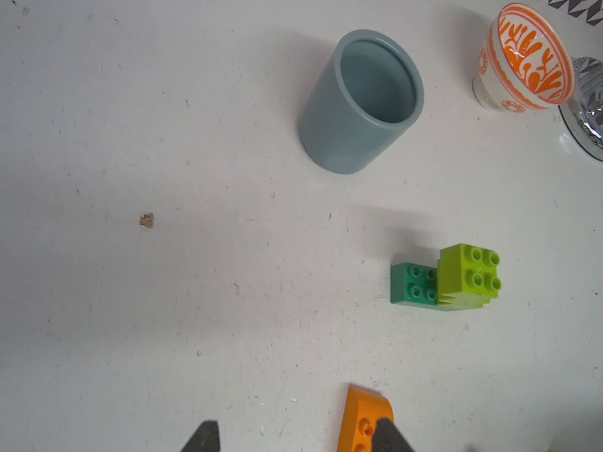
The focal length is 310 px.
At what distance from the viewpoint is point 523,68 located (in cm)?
41.1

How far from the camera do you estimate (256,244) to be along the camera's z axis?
24.5cm

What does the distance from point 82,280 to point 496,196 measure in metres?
0.407

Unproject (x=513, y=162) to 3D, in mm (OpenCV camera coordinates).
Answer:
(251, -70, 397)

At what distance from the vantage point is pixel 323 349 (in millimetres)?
242

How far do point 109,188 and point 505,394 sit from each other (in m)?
0.380

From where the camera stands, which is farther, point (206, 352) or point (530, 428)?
point (530, 428)

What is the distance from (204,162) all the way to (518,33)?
39.3cm

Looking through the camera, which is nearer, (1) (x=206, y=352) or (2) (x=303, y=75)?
(1) (x=206, y=352)

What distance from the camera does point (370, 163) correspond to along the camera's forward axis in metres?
0.313

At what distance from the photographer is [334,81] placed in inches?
8.96

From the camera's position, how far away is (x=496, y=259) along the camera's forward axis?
0.259m

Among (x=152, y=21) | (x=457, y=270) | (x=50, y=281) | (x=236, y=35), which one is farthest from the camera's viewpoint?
(x=236, y=35)

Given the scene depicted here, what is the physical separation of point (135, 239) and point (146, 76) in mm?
127

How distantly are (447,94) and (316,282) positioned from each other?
27.6 cm

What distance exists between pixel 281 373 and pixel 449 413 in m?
0.157

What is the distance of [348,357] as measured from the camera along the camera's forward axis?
248mm

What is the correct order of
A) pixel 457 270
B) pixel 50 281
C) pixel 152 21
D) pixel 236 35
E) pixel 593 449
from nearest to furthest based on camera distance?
pixel 50 281, pixel 457 270, pixel 152 21, pixel 236 35, pixel 593 449

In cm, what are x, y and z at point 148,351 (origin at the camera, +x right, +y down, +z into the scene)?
(-10.2, 7.9, 19.6)

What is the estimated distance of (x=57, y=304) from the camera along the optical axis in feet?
0.604

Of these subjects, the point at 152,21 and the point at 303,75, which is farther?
the point at 303,75

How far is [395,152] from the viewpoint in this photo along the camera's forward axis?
1.079ft

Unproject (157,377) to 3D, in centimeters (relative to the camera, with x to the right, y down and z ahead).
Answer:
(-9.5, 9.5, 19.3)
